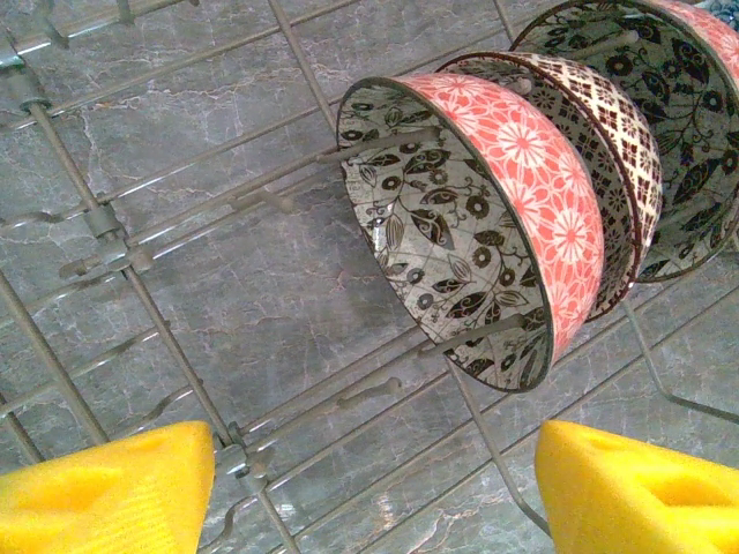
Operator: Measure the straight-line distance from the spot at 348,214 to the spot at 155,231. [centimetres] Number only.
Robot: 10.0
Operator: Is the spot at 513,391 more remote from the camera than the spot at 642,503? Return a boolean.
Robot: True
Operator: Between the spot at 603,404 and the spot at 210,350, what's closest to the camera?
Robot: spot at 210,350
Operator: How far does the spot at 348,214 lie from the point of view of this shot? [centimetres] Number only.
Robot: 24.8
Operator: The spot at 155,231 — depth? [centimetres] Number only.
Robot: 18.6
Operator: What depth would a depth sensor at the camera report for the spot at 375,106? [centimetres] Number only.
Robot: 16.0
